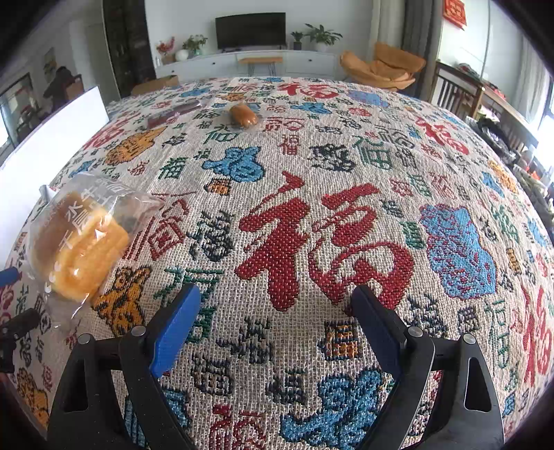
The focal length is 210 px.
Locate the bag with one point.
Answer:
(83, 242)

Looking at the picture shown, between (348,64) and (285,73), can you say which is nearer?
(348,64)

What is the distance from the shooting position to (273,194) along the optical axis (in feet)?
0.540

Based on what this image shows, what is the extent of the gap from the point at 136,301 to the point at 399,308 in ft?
0.529

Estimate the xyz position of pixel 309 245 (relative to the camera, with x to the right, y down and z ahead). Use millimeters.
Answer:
(23, 11, 137)

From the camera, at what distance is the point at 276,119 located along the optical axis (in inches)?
9.88

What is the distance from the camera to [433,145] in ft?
0.765

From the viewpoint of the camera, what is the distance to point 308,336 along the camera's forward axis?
3.95 inches

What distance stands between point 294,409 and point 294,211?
0.127 m

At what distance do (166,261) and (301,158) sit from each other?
14.9 cm

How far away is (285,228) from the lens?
14.4cm

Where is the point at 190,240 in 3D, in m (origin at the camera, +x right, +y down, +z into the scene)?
(-0.057, 0.008, 0.138)

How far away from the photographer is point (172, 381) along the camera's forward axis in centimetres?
8.2

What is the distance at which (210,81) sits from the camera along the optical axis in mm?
418

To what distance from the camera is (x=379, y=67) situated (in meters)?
1.430

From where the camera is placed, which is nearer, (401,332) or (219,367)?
(401,332)

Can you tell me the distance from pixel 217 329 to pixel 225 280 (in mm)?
30
